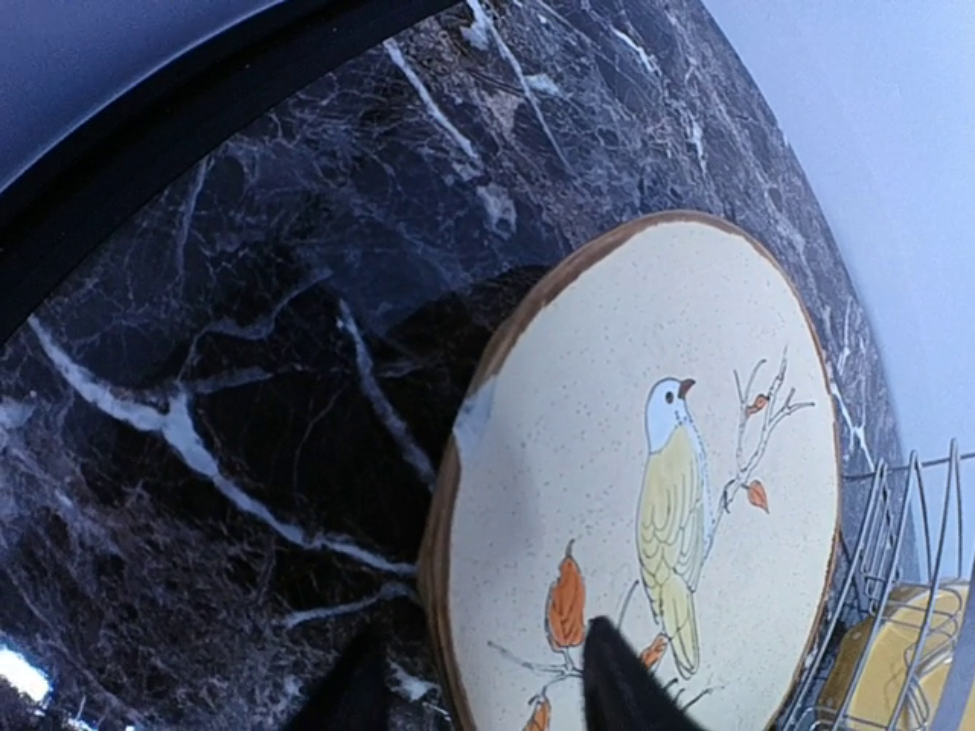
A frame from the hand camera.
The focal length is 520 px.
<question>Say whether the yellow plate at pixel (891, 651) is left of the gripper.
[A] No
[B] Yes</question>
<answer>A</answer>
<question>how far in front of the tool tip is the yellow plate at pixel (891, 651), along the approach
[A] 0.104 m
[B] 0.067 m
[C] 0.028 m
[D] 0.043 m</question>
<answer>B</answer>
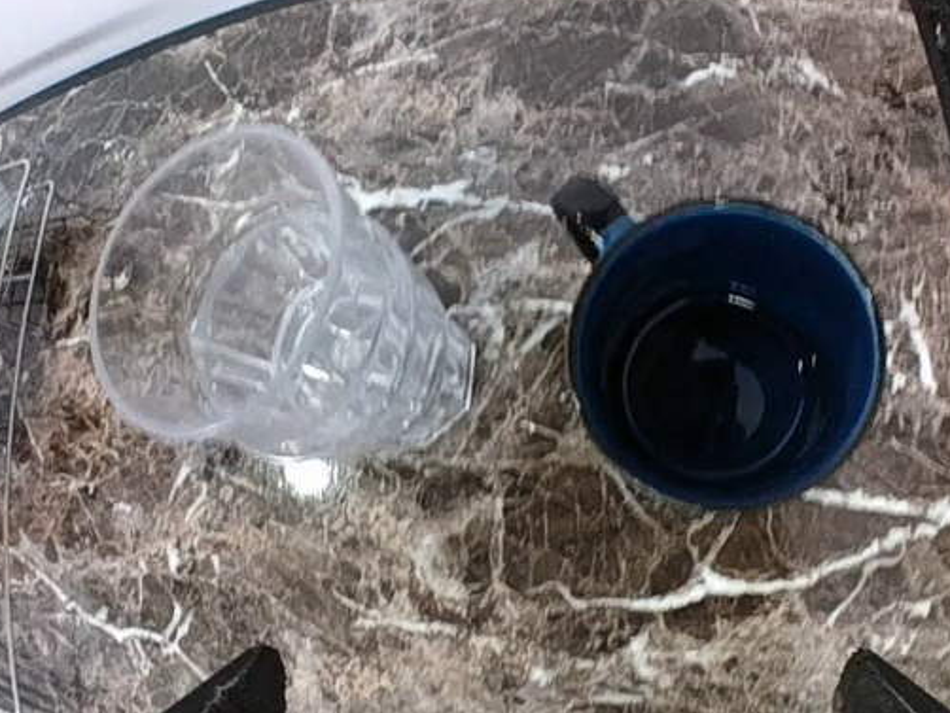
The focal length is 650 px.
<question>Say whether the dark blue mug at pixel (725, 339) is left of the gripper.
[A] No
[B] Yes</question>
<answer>A</answer>
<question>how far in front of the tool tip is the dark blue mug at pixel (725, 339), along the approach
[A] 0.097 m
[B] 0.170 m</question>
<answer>B</answer>
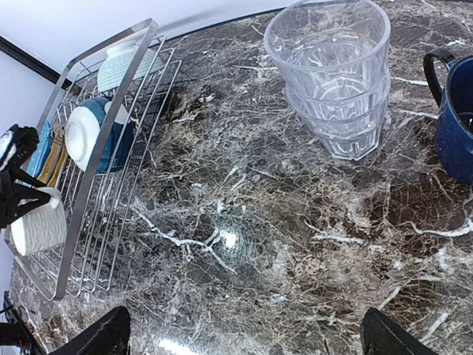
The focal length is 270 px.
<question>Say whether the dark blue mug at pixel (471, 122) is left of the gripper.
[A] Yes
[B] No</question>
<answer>B</answer>
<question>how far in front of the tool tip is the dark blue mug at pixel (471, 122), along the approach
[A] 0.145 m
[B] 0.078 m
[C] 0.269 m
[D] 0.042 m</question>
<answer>A</answer>
